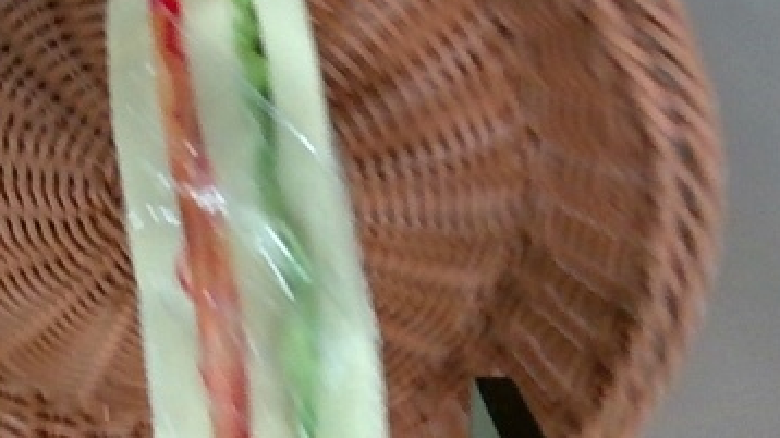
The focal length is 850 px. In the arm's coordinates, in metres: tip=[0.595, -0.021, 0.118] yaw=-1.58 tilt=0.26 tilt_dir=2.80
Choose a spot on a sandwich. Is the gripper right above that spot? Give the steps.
Sandwich: pixel (258, 325)
Where the gripper would land: (238, 341)
Error right in the image ~ 0.003 m
Error up in the image ~ 0.002 m
Image right, in the arm's axes = (cos(yaw), sin(yaw)) = (cos(-1.58), sin(-1.58)) = (-0.009, -1.000)
Image up, in the arm's axes = (-sin(yaw), cos(yaw)) = (1.000, -0.009)
Move = error right * image right + error up * image up = 0.003 * (-0.009, -1.000) + 0.002 * (1.000, -0.009) = (0.002, -0.003) m
Target = tip + move = (0.595, -0.021) + (0.002, -0.003) = (0.597, -0.024) m
Length of the move = sqrt(0.002**2 + (-0.003)**2) = 0.004 m
Lined up (within 0.02 m)? 0.004 < 0.02, so yes
